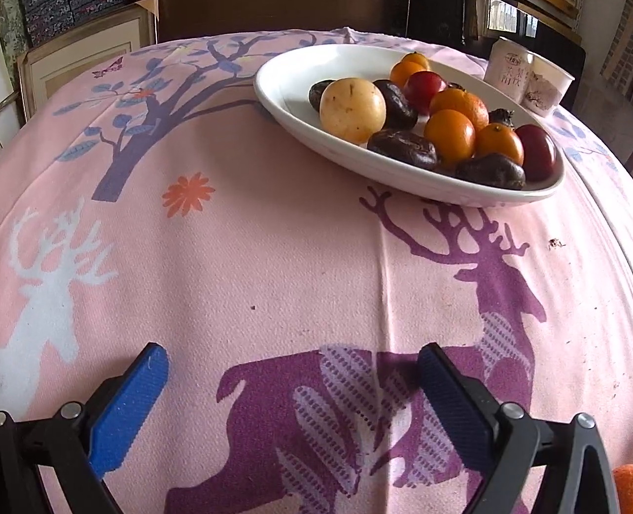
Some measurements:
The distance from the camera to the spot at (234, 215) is 6.0 in.
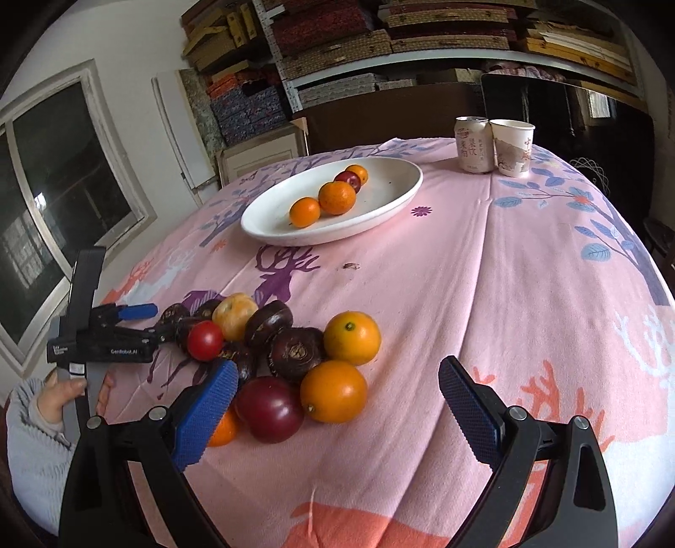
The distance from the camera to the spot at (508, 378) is 5.0 in.
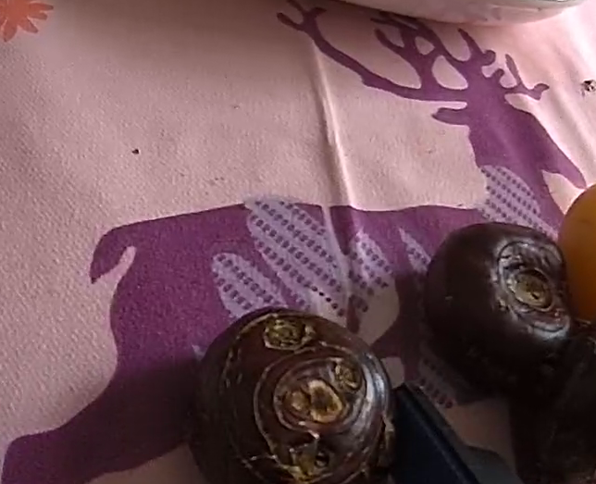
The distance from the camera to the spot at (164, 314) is 4.9 in.
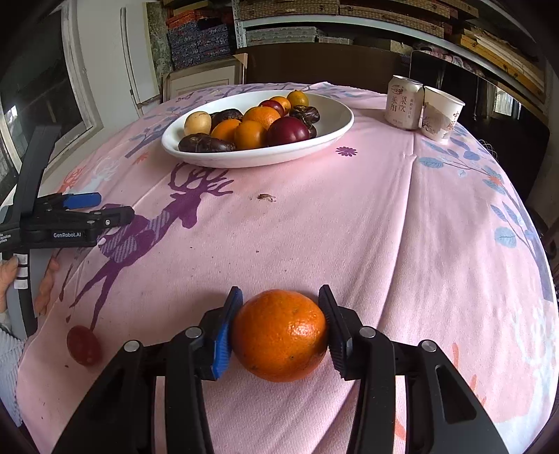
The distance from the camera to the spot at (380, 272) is 5.2 in.
